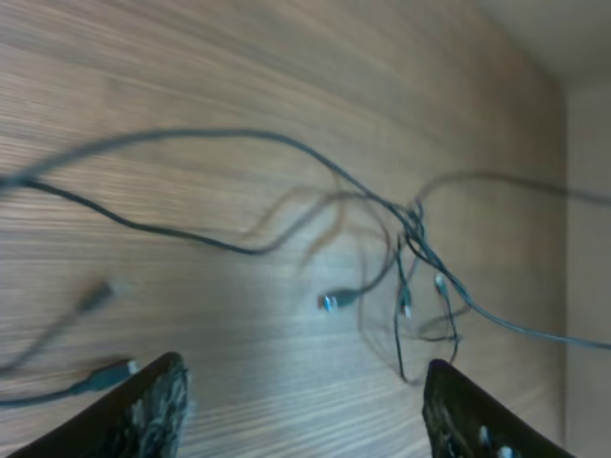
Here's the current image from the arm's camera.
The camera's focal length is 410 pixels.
The estimated depth of point (x=371, y=96) from the camera is 0.446m.
From the lens, point (x=519, y=155) is about 0.724m away.
From the viewpoint of this photo, point (x=117, y=87) is 0.270m away.
In this image, the depth of point (x=243, y=118) is roughly 0.335m.
